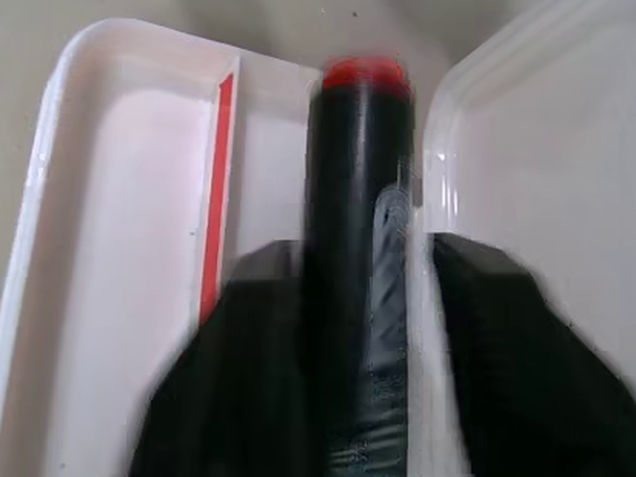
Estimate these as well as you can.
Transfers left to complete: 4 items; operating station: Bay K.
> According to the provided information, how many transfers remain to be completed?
4 items
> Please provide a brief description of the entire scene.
A dark cylindrical object with a red end is positioned between two blurry black gripper fingers. White open containers lie on either side beneath it, and a straight red strip is visible in the left one. The surface behind them is a dull greyish beige.
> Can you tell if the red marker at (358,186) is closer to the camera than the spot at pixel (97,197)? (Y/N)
Y
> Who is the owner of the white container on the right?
The photo cannot show that.
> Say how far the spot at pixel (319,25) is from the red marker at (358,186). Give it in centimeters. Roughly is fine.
11
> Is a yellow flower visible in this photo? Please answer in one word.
No
